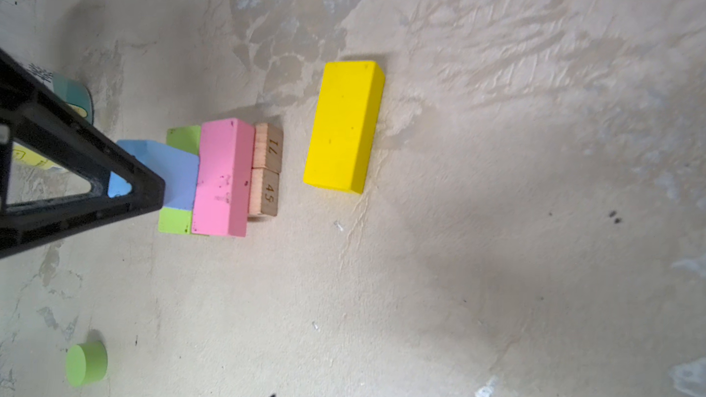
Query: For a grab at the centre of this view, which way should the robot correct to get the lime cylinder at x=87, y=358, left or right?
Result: left
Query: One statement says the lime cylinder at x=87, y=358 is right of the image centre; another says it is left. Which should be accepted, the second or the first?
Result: the second
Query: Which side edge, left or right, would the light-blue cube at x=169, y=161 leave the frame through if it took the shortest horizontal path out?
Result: left
